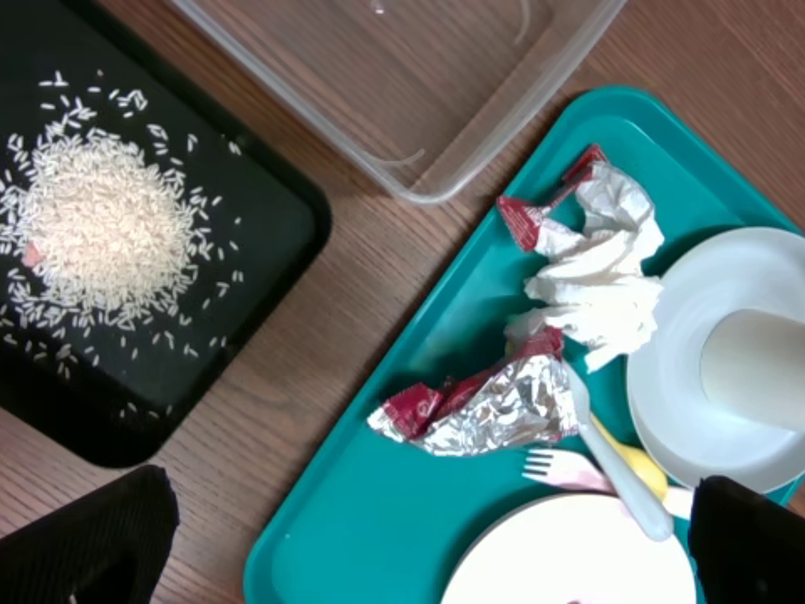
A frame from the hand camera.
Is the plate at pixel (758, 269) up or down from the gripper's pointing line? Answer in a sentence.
In the gripper frame, the vertical direction toward the plate at pixel (758, 269) is down.
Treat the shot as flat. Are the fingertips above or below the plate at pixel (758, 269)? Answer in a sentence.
The fingertips appear below the plate at pixel (758, 269) in the shot.
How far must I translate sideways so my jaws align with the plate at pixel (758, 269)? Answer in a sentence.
The TCP must translate sideways to align with the plate at pixel (758, 269), by 22.6 centimetres to the right.
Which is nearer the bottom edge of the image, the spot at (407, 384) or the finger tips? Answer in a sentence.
The finger tips are closer to the bottom edge than the spot at (407, 384).
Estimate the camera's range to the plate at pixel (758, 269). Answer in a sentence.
The distance from the camera to the plate at pixel (758, 269) is 37.7 centimetres.
